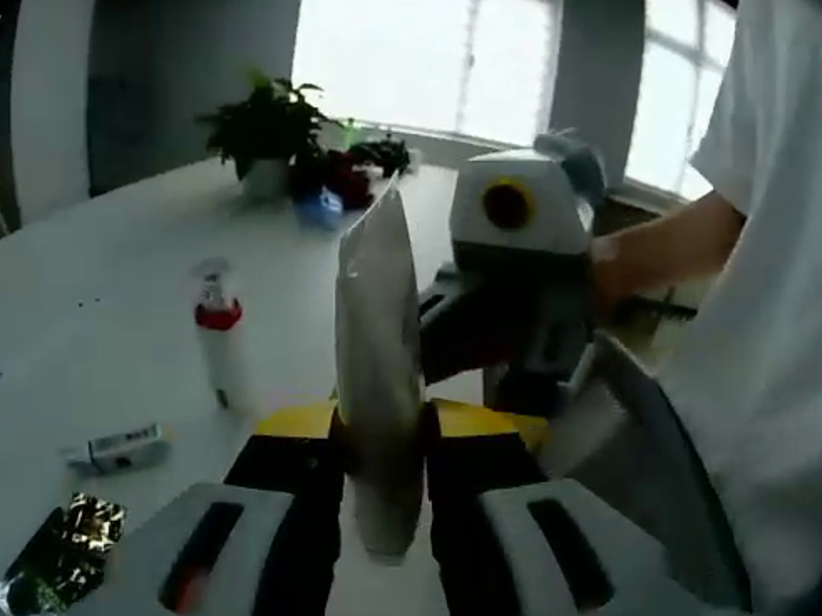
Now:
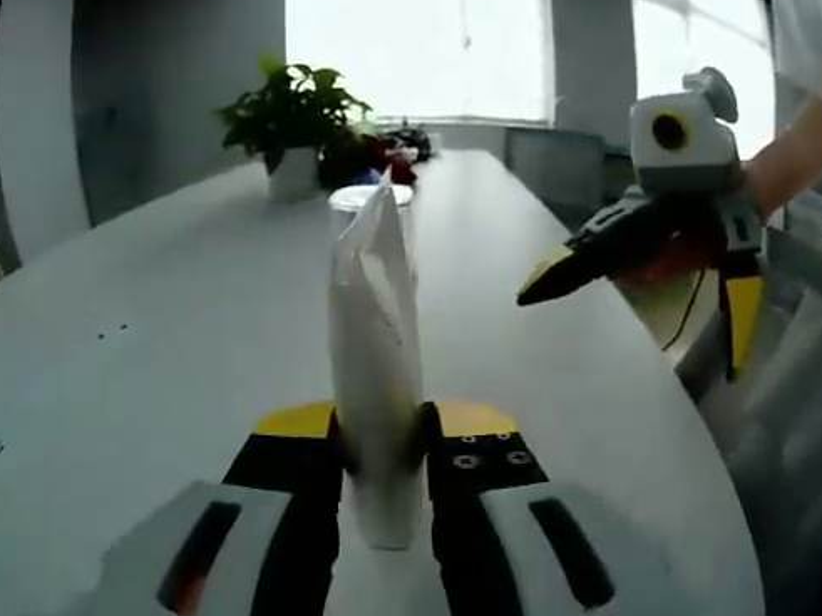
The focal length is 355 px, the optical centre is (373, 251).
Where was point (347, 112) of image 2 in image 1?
[317, 130]
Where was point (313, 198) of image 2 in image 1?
[281, 201]
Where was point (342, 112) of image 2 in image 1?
[312, 130]
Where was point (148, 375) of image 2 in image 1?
[107, 339]
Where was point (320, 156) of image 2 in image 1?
[291, 164]
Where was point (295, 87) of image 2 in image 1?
[277, 100]
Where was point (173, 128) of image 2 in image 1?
[179, 102]
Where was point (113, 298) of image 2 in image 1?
[93, 274]
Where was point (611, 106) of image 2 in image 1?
[603, 145]
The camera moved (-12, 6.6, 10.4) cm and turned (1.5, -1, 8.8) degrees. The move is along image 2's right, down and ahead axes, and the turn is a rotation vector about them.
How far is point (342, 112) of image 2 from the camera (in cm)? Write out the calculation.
In image 1: (312, 130)
Lens distortion: too large to triangulate
Depth ≈ 86.0 cm
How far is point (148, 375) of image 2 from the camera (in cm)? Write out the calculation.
In image 1: (107, 339)
Lens distortion: too large to triangulate
Depth ≈ 27.4 cm
